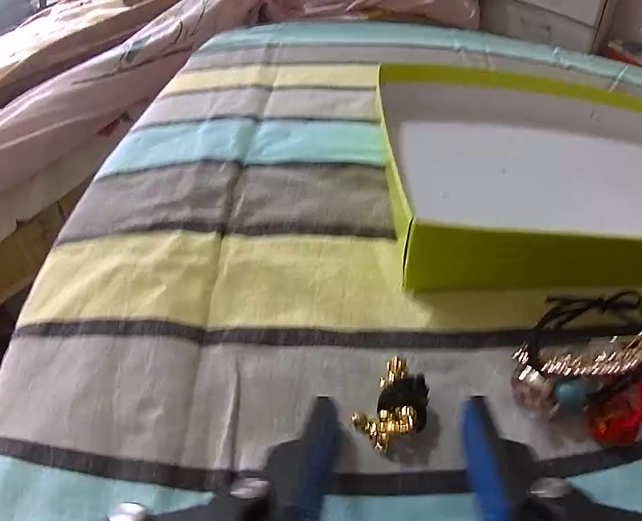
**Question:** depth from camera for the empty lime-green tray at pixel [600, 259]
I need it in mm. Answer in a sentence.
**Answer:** The depth of the empty lime-green tray at pixel [600, 259] is 137 millimeters.

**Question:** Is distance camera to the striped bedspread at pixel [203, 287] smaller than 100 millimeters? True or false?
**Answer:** false

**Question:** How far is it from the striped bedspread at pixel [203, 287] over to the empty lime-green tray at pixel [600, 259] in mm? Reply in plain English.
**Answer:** Straight-line distance, the striped bedspread at pixel [203, 287] to the empty lime-green tray at pixel [600, 259]: 155 millimeters.

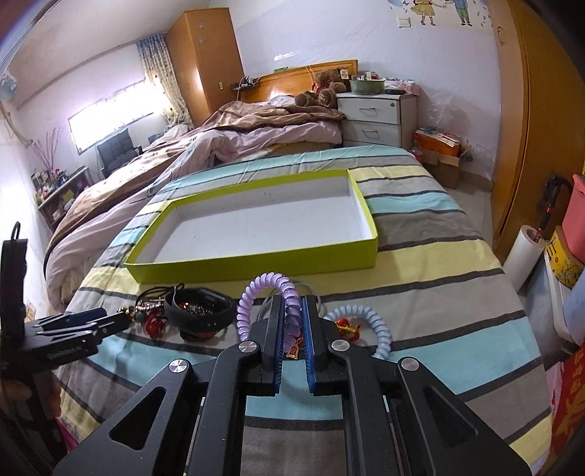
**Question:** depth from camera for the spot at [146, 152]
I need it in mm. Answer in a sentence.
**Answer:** The depth of the spot at [146, 152] is 1660 millimeters.

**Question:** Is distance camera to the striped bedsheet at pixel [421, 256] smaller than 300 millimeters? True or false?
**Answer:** true

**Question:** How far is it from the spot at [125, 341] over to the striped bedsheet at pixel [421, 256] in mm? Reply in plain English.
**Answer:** Straight-line distance, the spot at [125, 341] to the striped bedsheet at pixel [421, 256]: 309 millimeters.

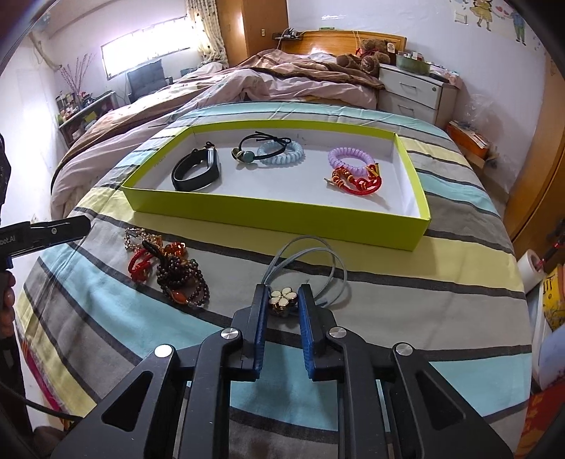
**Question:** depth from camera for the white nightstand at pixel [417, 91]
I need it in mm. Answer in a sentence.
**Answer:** The depth of the white nightstand at pixel [417, 91] is 783 millimeters.

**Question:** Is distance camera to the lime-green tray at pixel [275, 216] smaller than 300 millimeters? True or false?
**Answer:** true

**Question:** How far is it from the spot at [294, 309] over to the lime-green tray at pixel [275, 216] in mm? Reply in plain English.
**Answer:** Straight-line distance, the spot at [294, 309] to the lime-green tray at pixel [275, 216]: 64 millimeters.

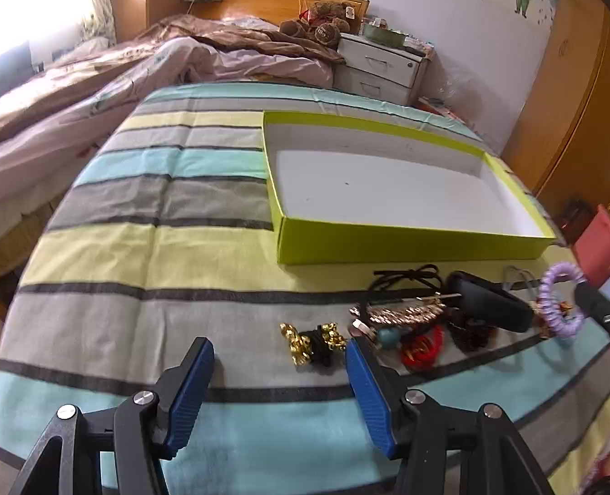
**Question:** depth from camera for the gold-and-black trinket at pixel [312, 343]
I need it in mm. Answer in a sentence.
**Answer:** The depth of the gold-and-black trinket at pixel [312, 343] is 119 millimeters.

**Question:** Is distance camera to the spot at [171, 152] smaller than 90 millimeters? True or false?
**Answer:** false

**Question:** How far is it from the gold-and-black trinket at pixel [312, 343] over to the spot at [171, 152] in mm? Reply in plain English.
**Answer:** Straight-line distance, the gold-and-black trinket at pixel [312, 343] to the spot at [171, 152]: 199 millimeters.

